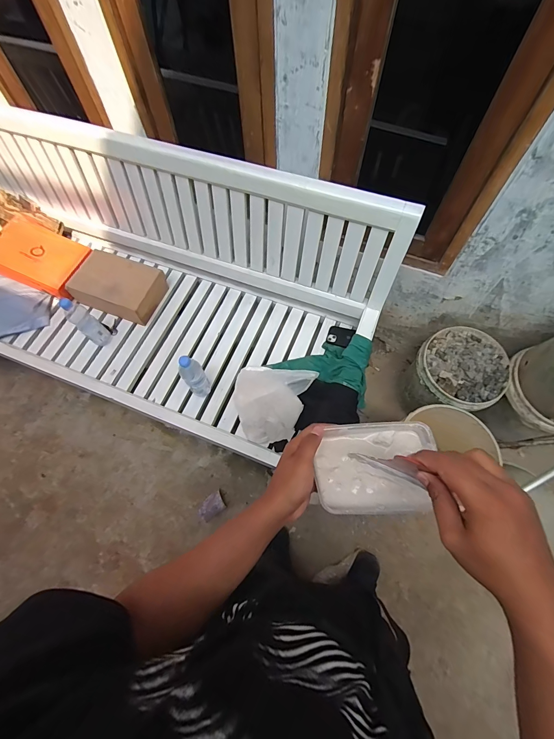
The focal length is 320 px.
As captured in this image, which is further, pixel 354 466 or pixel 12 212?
pixel 12 212

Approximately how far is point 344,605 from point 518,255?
1.082 m

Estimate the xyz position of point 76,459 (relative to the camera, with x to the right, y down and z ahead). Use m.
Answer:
(-0.918, 0.413, 1.476)

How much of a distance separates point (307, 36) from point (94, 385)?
1.193 meters

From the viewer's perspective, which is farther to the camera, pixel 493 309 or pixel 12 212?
pixel 12 212

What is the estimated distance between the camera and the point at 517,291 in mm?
1103

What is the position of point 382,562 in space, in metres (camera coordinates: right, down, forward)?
(0.422, 0.768, 1.284)

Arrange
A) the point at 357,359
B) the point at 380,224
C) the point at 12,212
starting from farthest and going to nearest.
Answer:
the point at 12,212 > the point at 357,359 > the point at 380,224

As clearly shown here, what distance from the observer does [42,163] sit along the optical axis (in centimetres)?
123.9

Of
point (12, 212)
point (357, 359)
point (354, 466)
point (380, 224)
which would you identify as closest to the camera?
point (354, 466)

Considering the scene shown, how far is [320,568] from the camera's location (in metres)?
1.279

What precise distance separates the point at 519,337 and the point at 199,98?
149.3cm

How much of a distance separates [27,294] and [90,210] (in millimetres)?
432

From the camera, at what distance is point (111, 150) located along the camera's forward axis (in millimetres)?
1041

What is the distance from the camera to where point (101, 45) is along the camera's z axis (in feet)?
3.323

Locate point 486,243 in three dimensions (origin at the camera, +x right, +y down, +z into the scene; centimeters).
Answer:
(65.0, -39.1, 99.8)

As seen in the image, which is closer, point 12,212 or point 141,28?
point 141,28

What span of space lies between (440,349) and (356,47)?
0.932 metres

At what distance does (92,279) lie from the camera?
1.359 m

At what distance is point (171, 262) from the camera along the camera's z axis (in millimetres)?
1419

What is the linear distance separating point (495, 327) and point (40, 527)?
2.054 m

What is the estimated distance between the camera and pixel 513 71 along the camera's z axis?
2.190 ft

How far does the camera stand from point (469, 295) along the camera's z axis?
119.7 cm
